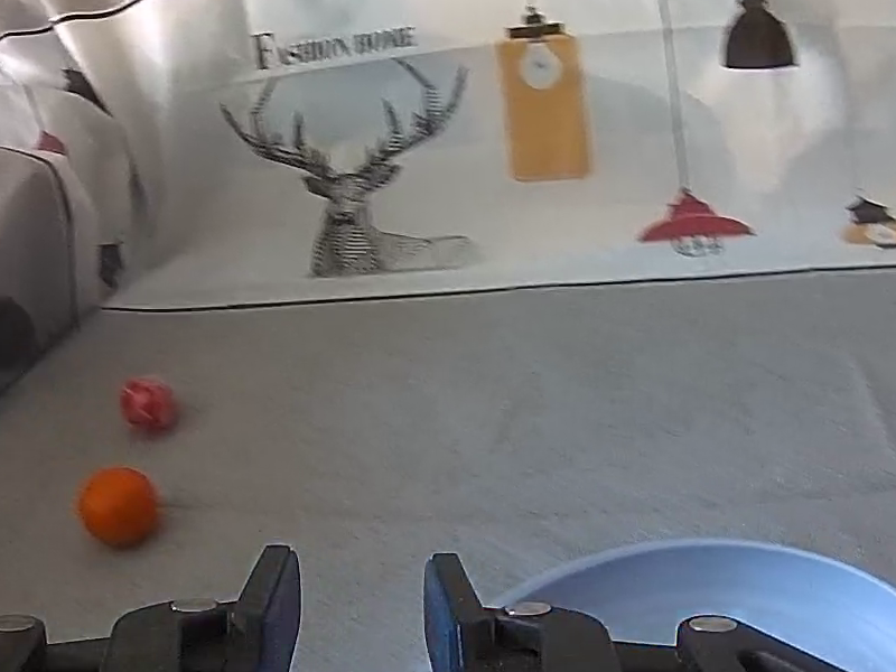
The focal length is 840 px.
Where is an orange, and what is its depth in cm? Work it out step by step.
Location: (119, 504)
Edge pixels: (118, 467), (118, 548)
Span in pixels = 548 - 467 = 81 px
Real span ≈ 3.8 cm
Depth = focal length · real span / span in pixels = 840 · 3.8 / 81 = 39.4 cm
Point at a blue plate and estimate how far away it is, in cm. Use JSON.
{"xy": [821, 605], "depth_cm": 25.6}
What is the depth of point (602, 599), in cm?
28.3
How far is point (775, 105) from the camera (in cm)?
53.8
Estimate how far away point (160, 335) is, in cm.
56.6
